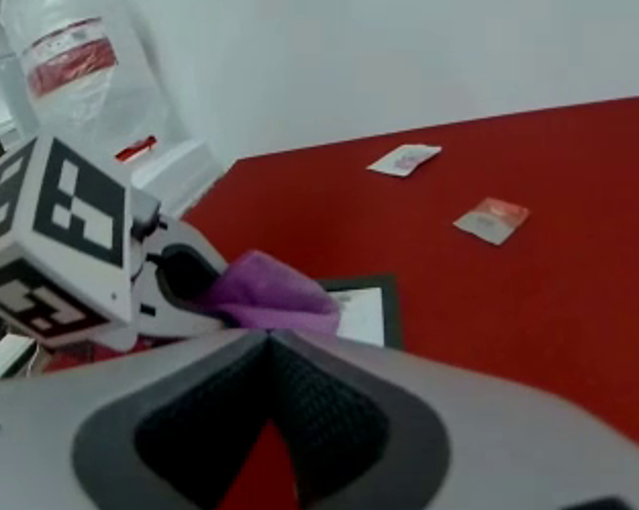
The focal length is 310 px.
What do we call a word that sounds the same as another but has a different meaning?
It is called a homophone.
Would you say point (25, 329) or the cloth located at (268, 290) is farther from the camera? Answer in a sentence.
When point (25, 329) and the cloth located at (268, 290) are compared by camera distance, the farther is the cloth located at (268, 290).
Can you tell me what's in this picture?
A gripper with patterned black-and-white markers holds a crumpled purple cloth over a dark-framed white item, with two small packets lying on a red surface nearby.
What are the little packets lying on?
They are lying on a plain red surface.
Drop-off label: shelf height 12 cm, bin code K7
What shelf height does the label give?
12 cm
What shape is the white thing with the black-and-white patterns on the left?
It is shaped like a cube.
